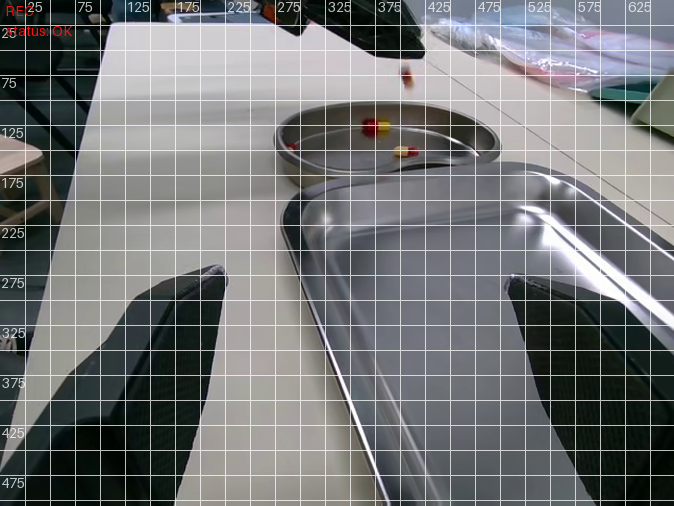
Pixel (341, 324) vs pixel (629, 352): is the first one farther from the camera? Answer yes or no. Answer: yes
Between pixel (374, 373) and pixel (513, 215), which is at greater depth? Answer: pixel (513, 215)
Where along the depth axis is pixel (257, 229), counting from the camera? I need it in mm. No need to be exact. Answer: approx. 253 millimeters
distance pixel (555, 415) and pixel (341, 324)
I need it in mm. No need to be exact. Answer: approx. 101 millimeters
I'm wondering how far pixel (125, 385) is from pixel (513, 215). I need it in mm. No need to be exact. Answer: approx. 271 millimeters
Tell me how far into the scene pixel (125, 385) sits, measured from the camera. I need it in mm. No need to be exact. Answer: approx. 57 millimeters
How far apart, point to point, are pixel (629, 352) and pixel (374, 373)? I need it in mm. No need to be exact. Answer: approx. 125 millimeters
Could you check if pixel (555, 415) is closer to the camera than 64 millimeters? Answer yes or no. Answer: no
